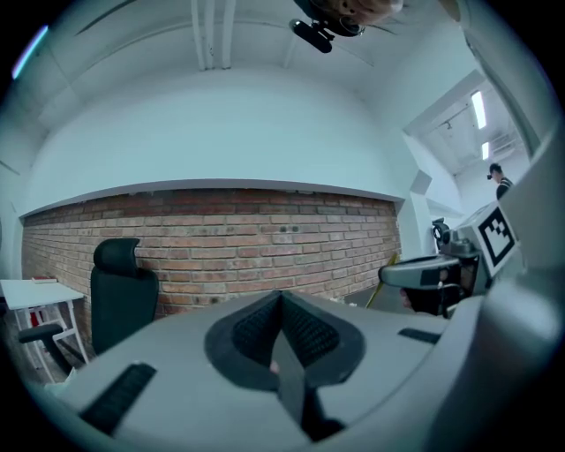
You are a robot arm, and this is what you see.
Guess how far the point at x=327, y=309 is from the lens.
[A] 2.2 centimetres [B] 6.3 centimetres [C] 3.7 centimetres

B

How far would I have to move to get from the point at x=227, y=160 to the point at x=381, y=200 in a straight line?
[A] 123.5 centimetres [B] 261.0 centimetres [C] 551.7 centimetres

A

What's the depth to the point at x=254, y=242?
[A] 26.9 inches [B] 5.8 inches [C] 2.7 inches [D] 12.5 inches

A

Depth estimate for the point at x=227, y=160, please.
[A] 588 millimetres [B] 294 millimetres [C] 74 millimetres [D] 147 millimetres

A

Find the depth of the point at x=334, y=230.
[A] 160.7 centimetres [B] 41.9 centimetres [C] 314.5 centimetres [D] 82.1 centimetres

D

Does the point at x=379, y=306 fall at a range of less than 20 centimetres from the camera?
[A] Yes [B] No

B

